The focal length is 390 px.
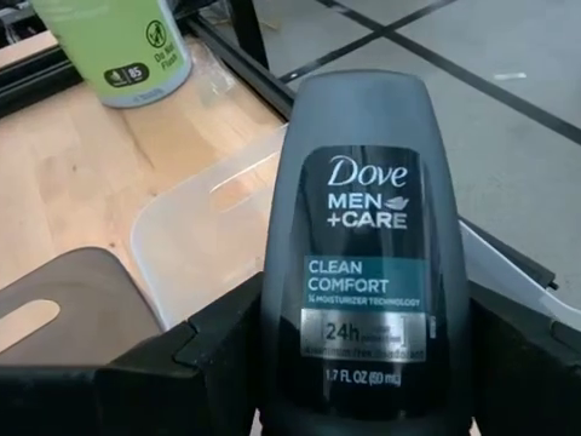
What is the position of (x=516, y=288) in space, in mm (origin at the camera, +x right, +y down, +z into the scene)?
(94, 29, 156)

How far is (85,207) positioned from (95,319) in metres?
0.148

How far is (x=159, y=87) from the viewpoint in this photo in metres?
0.387

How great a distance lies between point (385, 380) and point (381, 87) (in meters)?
0.059

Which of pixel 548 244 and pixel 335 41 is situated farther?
pixel 335 41

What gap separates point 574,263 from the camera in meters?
1.090

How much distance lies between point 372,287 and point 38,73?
0.503m

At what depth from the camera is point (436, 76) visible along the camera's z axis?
1.702 meters

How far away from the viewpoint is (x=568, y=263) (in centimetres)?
109.4

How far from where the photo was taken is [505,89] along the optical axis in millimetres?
1573

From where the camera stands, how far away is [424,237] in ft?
0.242

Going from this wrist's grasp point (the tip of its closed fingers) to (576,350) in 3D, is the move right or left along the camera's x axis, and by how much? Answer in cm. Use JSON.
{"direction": "right", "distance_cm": 2.9}

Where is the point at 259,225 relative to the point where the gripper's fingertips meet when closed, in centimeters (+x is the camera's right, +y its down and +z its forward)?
(-3.7, -1.4, 15.6)

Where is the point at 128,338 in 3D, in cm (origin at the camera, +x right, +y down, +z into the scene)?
(-8.9, 6.7, 22.2)

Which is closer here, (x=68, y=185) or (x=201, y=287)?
(x=201, y=287)

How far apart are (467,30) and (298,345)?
219.5cm

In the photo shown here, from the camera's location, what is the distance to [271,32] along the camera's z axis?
222.7cm

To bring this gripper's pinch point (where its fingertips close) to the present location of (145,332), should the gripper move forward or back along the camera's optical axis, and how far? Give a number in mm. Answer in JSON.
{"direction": "forward", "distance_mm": 111}

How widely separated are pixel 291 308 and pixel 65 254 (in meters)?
0.145

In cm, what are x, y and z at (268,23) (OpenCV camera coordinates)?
(-12.7, -113.3, 229.0)

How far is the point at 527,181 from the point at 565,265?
0.333m

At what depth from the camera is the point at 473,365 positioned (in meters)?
0.081

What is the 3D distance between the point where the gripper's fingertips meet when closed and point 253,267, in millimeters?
144

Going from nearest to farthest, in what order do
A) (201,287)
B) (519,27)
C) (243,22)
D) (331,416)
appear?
(331,416) < (201,287) < (243,22) < (519,27)

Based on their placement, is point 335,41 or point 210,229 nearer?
point 210,229

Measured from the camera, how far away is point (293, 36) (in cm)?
215.0

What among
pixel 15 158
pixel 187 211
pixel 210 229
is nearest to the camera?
pixel 187 211
